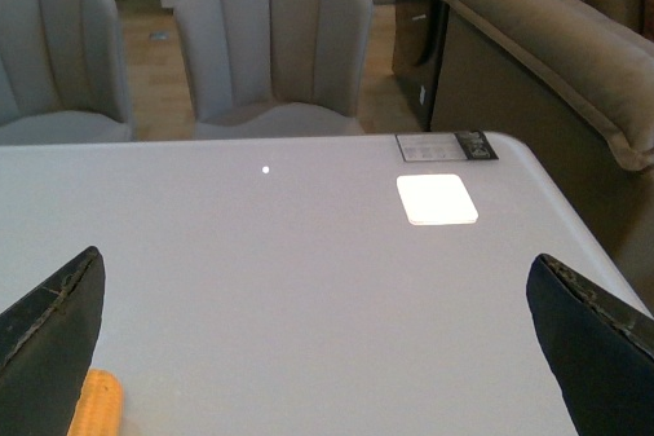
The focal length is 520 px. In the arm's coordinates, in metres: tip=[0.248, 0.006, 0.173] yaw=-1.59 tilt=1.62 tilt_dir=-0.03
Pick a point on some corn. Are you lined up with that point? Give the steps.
Corn: pixel (98, 412)
Where the gripper would land if lowered vertically: below the image
Offset right in the image ~ -0.147 m
Offset up in the image ~ 0.174 m
Image right, in the arm's axes = (cos(yaw), sin(yaw)) = (cos(-1.59), sin(-1.59)) = (-0.019, -1.000)
Image up, in the arm's axes = (-sin(yaw), cos(yaw)) = (1.000, -0.019)
Move = offset right * image right + offset up * image up = -0.147 * (-0.019, -1.000) + 0.174 * (1.000, -0.019) = (0.177, 0.144) m
Goal = tip + move = (0.248, 0.006) + (0.177, 0.144) = (0.425, 0.150) m
Distance to move = sqrt(0.177**2 + 0.144**2) = 0.228 m
Lined up (within 0.02 m)? 0.228 >= 0.02, so no
